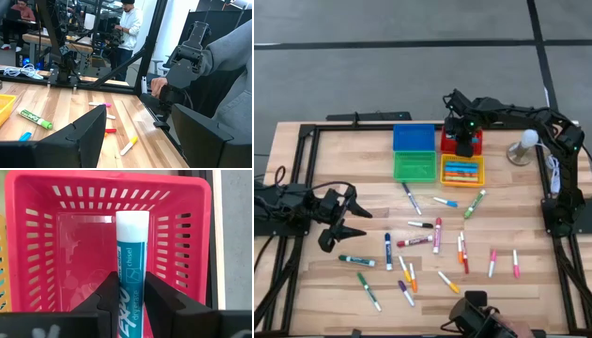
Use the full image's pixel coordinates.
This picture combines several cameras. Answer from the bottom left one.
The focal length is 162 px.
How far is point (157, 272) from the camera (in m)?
0.147
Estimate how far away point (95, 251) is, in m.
0.143
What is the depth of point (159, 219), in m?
0.143
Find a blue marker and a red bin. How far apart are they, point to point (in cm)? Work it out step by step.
Blue marker: pixel (131, 263), depth: about 8.3 cm
Red bin: pixel (35, 253), depth: about 10.3 cm
Gap across the image: about 5.9 cm
Depth gap = 10.3 - 8.3 = 2.0 cm
Total distance = sqrt(gap across the image^2 + depth gap^2) = sqrt(5.9^2 + 2.0^2) = 6.2 cm
